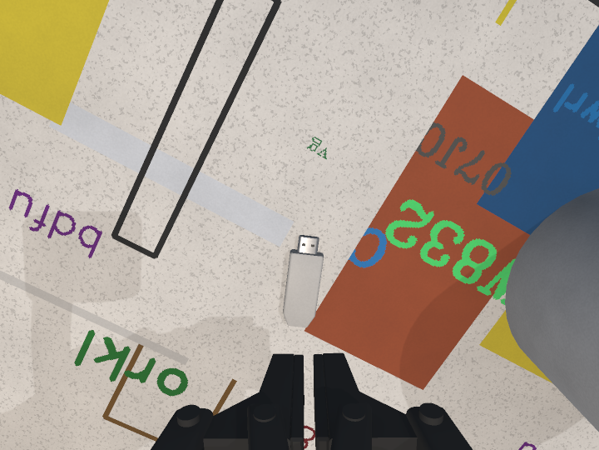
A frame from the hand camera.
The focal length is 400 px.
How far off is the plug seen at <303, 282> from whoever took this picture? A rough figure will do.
About 6 in.
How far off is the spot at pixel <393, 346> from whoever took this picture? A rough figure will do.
About 7 in.
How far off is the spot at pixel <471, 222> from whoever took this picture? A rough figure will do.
About 6 in.
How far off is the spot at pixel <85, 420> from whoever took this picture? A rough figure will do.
About 7 in.
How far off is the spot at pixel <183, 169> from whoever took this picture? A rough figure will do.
About 6 in.
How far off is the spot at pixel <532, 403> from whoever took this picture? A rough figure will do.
About 7 in.
